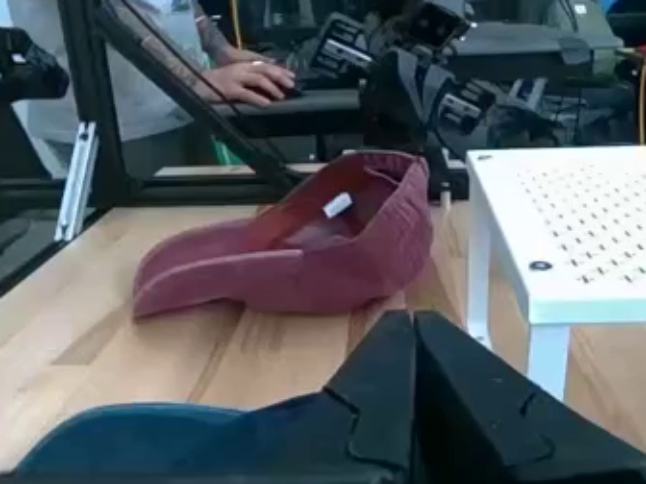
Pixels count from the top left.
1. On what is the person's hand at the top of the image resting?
The hand is resting on a computer mouse on a dark surface.
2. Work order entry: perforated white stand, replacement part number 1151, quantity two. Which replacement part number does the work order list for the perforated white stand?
Part number 1151
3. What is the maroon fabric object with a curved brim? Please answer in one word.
Cap
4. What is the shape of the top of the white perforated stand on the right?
The visible part of the top is flat with straight edges, resembling a rectangle.
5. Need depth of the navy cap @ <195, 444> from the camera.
Roughly 12.8 inches
